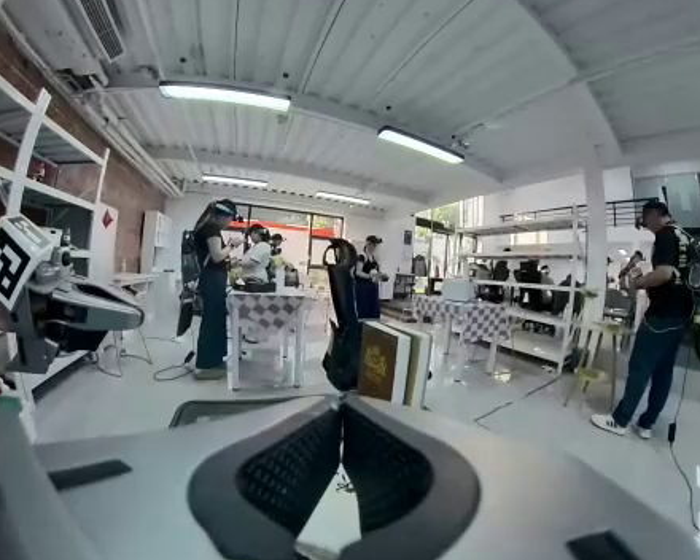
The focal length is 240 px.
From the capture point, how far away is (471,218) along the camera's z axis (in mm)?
4771

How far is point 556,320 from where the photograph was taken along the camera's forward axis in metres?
2.398

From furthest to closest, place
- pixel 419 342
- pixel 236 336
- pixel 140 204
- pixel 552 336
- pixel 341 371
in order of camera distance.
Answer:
pixel 140 204 > pixel 552 336 > pixel 236 336 > pixel 341 371 > pixel 419 342

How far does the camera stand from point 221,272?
6.166 ft

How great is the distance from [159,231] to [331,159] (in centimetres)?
353.2

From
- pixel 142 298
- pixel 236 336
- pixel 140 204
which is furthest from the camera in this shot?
pixel 140 204

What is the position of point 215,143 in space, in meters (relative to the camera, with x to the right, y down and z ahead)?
(-2.102, -2.135, 3.165)

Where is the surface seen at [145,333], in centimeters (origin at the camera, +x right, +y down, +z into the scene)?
(-270.2, 71.3, 256.3)

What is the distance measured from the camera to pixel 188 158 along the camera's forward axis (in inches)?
128.24

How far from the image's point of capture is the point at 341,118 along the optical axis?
232.4 centimetres

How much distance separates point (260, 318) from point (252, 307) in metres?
0.105

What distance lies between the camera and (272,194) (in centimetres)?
447.9

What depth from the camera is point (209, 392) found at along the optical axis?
1647 mm

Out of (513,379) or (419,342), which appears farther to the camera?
(513,379)

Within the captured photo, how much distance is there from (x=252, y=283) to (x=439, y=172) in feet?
11.850

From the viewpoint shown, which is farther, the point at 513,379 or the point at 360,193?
the point at 360,193

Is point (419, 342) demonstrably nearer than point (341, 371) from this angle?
Yes

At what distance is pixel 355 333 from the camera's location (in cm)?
122.7

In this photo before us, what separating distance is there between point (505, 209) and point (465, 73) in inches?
152.29

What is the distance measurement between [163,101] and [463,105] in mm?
3443

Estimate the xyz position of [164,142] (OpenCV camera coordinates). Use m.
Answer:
(-2.952, -2.199, 2.931)

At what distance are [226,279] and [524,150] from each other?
3939mm

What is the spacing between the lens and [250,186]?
14.269 feet
